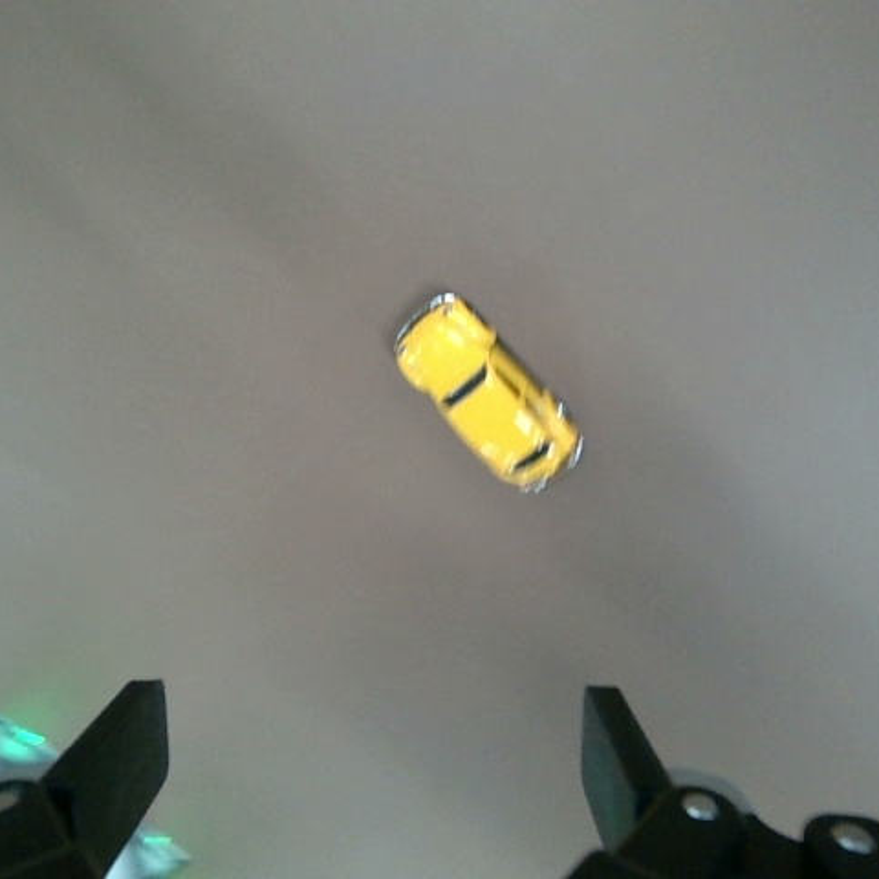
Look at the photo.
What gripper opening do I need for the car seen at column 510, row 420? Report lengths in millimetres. Approximately 47 millimetres.
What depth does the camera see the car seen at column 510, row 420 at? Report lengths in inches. Roughly 13.6 inches.
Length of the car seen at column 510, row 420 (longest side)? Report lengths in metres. That's around 0.108 metres.
